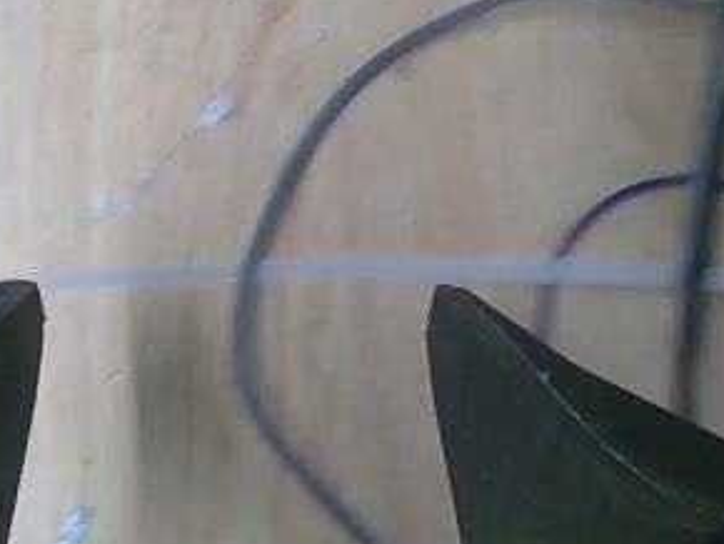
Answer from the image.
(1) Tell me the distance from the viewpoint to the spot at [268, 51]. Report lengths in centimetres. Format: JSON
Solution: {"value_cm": 19.5}
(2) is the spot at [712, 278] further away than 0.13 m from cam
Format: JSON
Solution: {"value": true}
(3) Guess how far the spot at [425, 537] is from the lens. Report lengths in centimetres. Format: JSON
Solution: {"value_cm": 19.8}
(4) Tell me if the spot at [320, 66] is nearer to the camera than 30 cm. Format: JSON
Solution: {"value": true}
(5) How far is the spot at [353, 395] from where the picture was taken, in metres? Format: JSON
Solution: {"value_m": 0.196}
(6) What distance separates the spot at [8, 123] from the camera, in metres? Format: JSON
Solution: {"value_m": 0.187}
